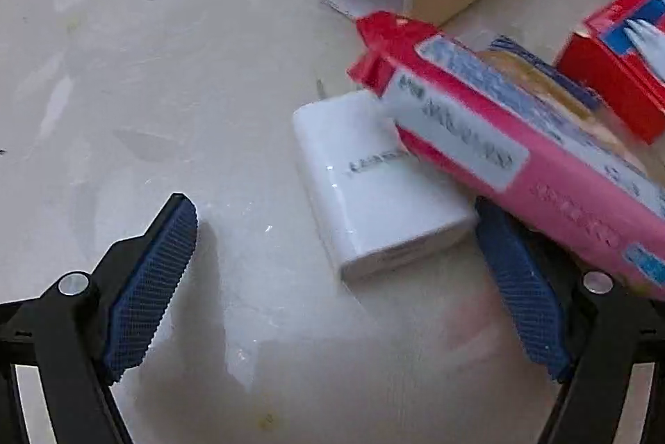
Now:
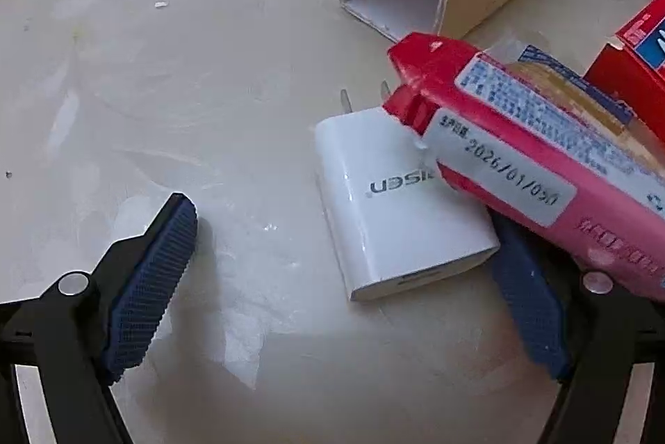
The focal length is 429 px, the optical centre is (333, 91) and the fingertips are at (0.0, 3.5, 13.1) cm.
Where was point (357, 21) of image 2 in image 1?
[334, 12]
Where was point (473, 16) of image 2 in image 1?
[445, 8]
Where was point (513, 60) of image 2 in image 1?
[483, 48]
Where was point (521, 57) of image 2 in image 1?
[491, 46]
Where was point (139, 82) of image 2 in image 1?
[130, 68]
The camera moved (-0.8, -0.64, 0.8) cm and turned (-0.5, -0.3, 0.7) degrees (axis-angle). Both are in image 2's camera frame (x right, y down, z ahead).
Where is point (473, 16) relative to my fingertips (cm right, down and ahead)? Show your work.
In image 1: (445, 8)
Lens distortion: too large to triangulate
Depth ≈ 15.0 cm
Right of the camera ≈ 5.1 cm
Down from the camera ≈ -2.8 cm
From the fingertips = (right, down, depth) − fingertips = (5.1, -2.8, 15.0) − (0.0, 3.5, 13.1) = (5.1, -6.3, 1.9) cm
Between the fingers? no
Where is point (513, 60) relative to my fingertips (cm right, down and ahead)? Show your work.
In image 1: (483, 48)
Lens distortion: too large to triangulate
Depth ≈ 13.7 cm
Right of the camera ≈ 6.2 cm
Down from the camera ≈ -1.1 cm
From the fingertips = (right, down, depth) − fingertips = (6.2, -1.1, 13.7) − (0.0, 3.5, 13.1) = (6.2, -4.6, 0.6) cm
Between the fingers? no
